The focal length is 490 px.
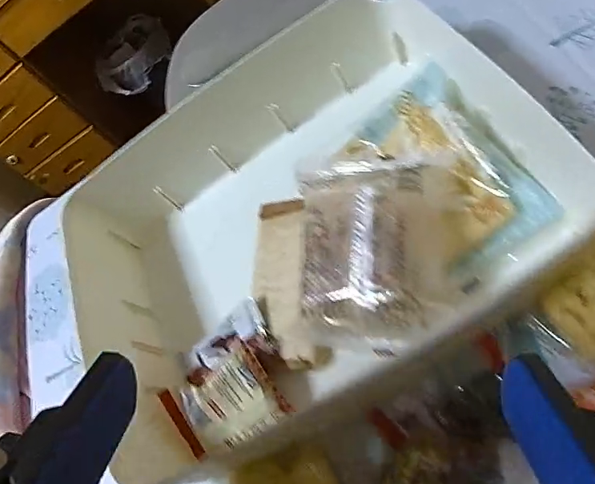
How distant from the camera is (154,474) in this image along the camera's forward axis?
10.34 inches

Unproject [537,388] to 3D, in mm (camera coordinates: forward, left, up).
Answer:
(92, -51, -32)

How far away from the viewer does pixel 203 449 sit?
294 millimetres

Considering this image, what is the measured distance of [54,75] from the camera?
1.196m

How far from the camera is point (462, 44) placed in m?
0.257

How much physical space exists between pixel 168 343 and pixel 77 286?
8.3 cm

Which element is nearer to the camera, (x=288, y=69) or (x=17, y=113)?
(x=288, y=69)

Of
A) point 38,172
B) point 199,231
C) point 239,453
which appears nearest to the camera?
point 239,453

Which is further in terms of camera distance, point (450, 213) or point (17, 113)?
point (17, 113)

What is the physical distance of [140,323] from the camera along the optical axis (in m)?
0.358

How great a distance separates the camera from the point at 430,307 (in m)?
0.254

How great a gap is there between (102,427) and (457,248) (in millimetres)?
223

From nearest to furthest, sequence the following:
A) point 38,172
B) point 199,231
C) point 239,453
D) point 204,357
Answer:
point 239,453 < point 204,357 < point 199,231 < point 38,172

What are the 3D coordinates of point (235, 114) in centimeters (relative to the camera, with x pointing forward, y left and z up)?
(36.4, 4.8, 9.7)

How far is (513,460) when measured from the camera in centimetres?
22.2

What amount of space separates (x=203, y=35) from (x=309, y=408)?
2.685ft

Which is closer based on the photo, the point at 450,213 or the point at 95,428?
the point at 95,428

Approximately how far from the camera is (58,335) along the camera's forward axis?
431mm

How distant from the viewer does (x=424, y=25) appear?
29.4 cm

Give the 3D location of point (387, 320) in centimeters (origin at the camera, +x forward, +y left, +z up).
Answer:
(24.9, -4.7, -4.1)

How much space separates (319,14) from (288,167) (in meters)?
0.121

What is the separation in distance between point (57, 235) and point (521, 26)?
501 millimetres

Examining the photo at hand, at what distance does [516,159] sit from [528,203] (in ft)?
0.094
